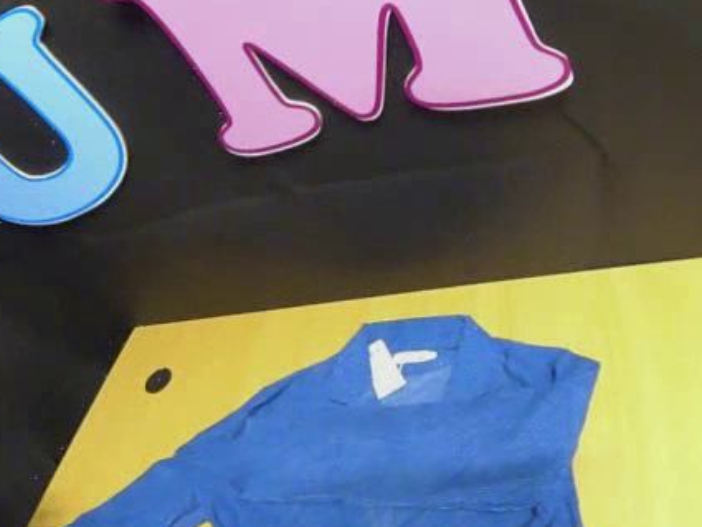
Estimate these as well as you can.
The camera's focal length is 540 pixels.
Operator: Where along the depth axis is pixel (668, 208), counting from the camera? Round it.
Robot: 56 centimetres
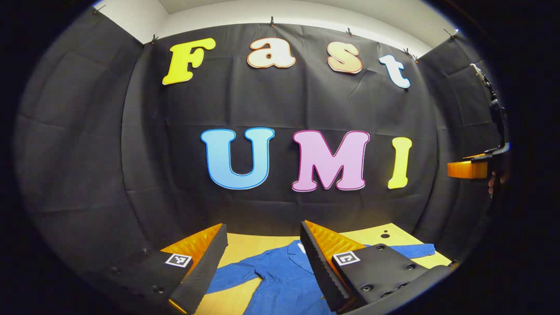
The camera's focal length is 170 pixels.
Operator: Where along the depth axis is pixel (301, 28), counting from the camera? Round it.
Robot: 64 centimetres
